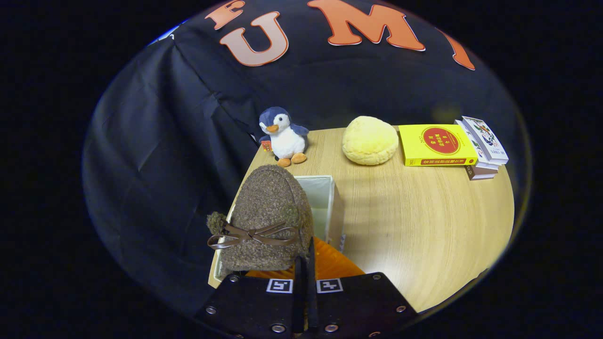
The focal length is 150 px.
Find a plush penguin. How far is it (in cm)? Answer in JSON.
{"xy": [284, 136], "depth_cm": 48.1}
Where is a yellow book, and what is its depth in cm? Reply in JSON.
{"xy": [437, 144], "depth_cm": 34.1}
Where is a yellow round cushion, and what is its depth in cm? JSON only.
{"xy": [370, 140], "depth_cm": 37.2}
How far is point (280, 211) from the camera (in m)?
0.13
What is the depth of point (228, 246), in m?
0.10
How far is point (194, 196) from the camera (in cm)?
65.0
